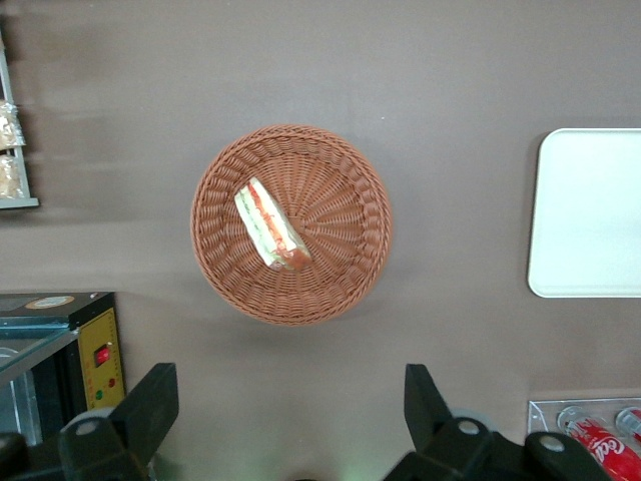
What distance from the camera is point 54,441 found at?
0.348ft

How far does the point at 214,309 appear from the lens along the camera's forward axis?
0.646 meters

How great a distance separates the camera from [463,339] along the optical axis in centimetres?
65.0

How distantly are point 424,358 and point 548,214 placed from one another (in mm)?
306

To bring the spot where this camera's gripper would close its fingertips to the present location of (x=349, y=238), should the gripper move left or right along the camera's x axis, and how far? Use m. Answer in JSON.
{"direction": "right", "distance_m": 0.052}

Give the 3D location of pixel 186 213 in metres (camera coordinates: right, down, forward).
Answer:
(-0.218, -0.051, 0.620)

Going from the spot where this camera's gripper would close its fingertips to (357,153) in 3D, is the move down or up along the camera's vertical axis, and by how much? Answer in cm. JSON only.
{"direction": "up", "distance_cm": 18.1}

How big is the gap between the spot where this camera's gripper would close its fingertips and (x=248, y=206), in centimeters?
41.5

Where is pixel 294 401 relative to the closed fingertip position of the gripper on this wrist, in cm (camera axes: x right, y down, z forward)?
(-3.7, 21.7, 50.9)

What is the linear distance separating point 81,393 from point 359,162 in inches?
20.20

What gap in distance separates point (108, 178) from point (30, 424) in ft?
1.197

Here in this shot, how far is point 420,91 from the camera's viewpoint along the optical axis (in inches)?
23.05

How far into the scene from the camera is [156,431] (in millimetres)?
130

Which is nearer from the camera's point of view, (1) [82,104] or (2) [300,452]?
(1) [82,104]

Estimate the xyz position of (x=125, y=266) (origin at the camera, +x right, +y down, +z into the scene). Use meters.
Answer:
(-0.324, 0.033, 0.635)

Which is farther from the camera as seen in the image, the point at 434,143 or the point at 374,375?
the point at 374,375

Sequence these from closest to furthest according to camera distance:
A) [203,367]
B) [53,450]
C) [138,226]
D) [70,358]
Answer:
[53,450], [70,358], [138,226], [203,367]

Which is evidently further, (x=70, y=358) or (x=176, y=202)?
(x=176, y=202)

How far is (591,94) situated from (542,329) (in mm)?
375

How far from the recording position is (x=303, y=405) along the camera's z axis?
2.208 feet

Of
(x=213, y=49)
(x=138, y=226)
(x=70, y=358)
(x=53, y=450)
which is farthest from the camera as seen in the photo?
(x=138, y=226)

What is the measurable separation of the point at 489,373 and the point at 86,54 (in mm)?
818

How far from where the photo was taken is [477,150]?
599mm

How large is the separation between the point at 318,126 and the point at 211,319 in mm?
358

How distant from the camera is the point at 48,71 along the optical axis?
0.584m

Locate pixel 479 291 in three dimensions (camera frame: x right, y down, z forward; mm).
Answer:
(256, 74, 636)

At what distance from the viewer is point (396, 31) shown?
1.876 ft
